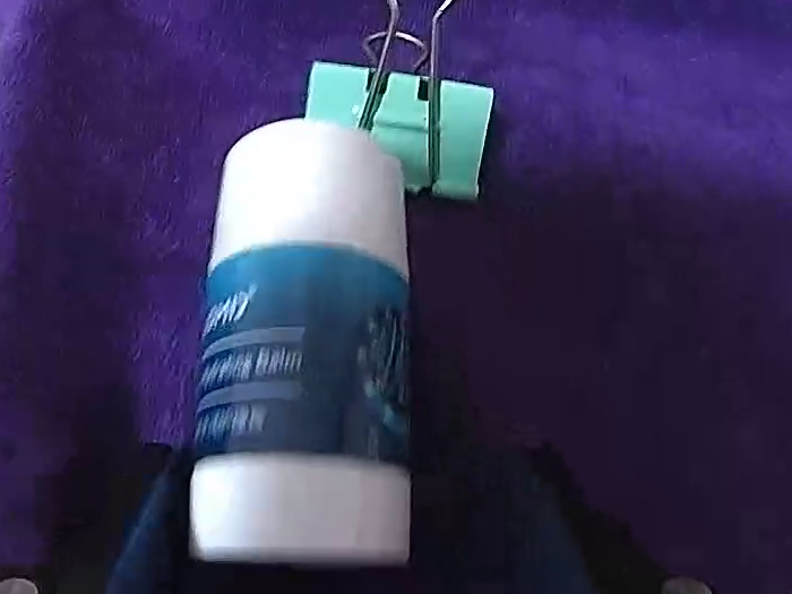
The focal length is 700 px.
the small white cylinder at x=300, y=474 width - 3.3 cm
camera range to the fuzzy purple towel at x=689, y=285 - 15.9 cm
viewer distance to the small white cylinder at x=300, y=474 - 9.7 cm
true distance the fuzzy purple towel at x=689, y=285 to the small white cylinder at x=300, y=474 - 11.4 cm
